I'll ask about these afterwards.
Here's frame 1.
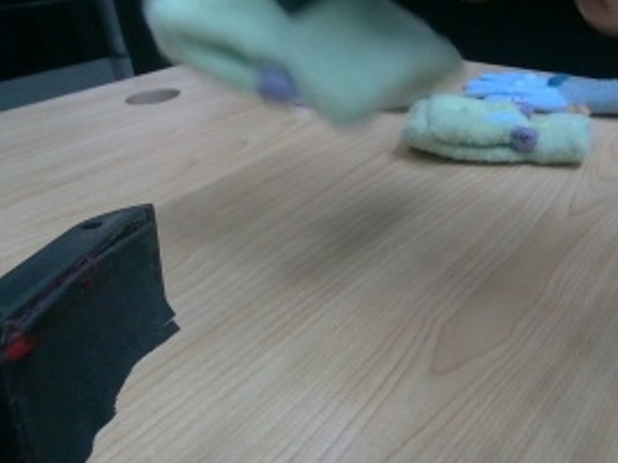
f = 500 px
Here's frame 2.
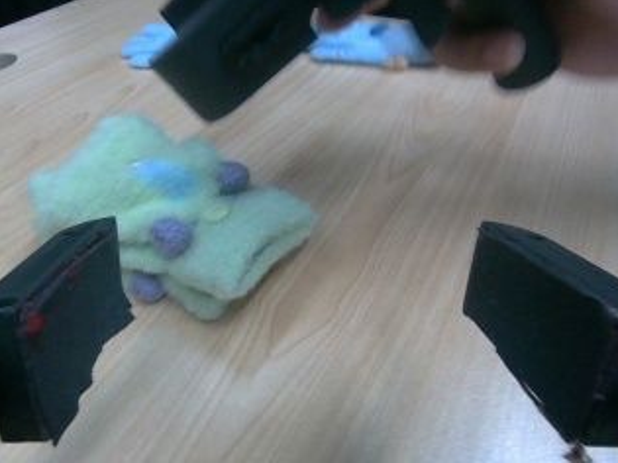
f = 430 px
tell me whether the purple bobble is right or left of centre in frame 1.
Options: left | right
right
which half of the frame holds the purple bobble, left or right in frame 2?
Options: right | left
left
